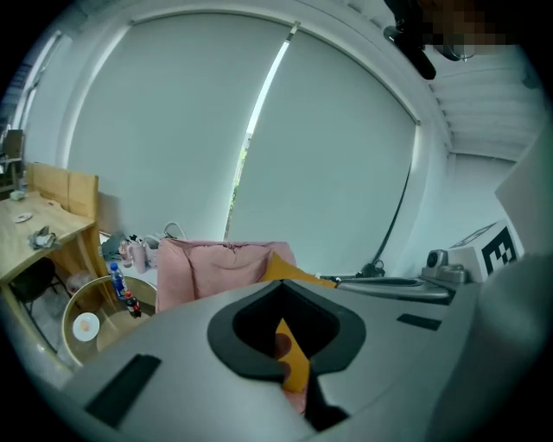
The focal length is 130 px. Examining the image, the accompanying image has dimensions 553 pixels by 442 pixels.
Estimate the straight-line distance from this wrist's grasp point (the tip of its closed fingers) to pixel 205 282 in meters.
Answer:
0.51

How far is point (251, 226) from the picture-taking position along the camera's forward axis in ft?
2.83

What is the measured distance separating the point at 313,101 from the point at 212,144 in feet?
2.41

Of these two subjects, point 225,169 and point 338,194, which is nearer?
point 225,169

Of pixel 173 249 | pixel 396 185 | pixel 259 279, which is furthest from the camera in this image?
pixel 396 185

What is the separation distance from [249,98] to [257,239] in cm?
93.6

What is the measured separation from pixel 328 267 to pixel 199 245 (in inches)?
46.23

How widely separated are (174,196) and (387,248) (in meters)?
2.23

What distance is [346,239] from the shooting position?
3.829 feet

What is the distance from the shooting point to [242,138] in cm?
71.3

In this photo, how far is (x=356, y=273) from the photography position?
55.62 inches

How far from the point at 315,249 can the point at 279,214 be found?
47.9 centimetres

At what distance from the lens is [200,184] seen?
73.6 centimetres

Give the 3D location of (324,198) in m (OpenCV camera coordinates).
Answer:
(0.349, -0.155, 0.952)

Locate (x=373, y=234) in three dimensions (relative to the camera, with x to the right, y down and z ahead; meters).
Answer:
(1.073, 0.180, 1.274)

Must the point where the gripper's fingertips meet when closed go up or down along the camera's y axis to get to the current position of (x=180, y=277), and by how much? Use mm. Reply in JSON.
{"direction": "down", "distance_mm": 154}

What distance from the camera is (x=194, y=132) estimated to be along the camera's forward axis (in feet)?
2.04

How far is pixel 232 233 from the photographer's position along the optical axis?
0.84 meters

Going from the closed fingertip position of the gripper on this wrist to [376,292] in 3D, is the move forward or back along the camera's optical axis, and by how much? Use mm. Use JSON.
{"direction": "back", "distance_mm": 27}

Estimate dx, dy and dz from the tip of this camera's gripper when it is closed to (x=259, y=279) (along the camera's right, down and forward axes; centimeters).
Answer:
(-10.1, 25.1, 50.1)

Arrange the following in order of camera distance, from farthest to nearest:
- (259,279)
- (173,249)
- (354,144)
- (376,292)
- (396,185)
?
(396,185), (354,144), (259,279), (173,249), (376,292)

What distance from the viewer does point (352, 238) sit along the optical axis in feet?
3.88

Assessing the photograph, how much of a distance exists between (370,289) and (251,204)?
786 mm

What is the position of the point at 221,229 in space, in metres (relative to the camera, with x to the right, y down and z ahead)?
(-0.397, 0.076, 0.867)

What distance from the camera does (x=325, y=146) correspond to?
0.83 m

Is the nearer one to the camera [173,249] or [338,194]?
[173,249]

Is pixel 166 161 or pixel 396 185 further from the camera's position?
pixel 396 185
